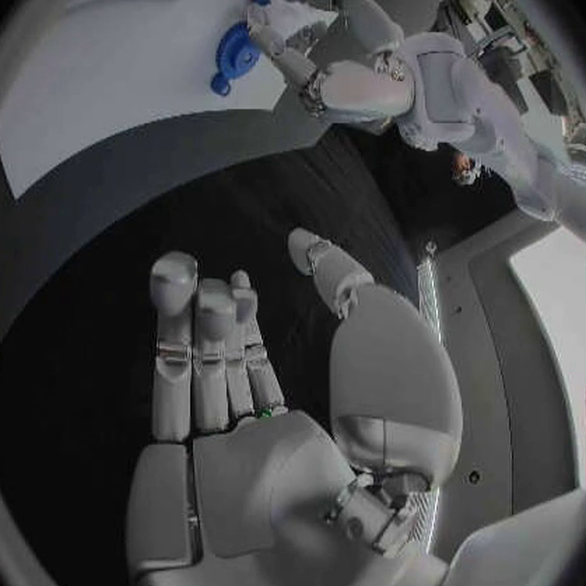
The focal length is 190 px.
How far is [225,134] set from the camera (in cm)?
28.0

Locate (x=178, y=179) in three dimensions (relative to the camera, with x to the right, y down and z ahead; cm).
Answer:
(-19.7, -16.0, 27.1)

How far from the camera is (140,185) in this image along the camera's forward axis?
0.199 metres

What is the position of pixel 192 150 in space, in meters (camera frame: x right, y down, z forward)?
(-0.158, -0.184, 0.243)

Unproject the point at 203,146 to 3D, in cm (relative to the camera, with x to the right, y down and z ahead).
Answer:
(-14.7, -19.8, 25.8)

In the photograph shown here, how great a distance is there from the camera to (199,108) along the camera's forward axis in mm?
180

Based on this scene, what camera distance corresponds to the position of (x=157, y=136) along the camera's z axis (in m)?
0.165

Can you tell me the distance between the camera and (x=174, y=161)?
228 mm

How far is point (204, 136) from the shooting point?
0.790 ft

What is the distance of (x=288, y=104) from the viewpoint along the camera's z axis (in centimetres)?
33.7

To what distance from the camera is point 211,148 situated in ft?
0.927

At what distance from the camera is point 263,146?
0.431 metres
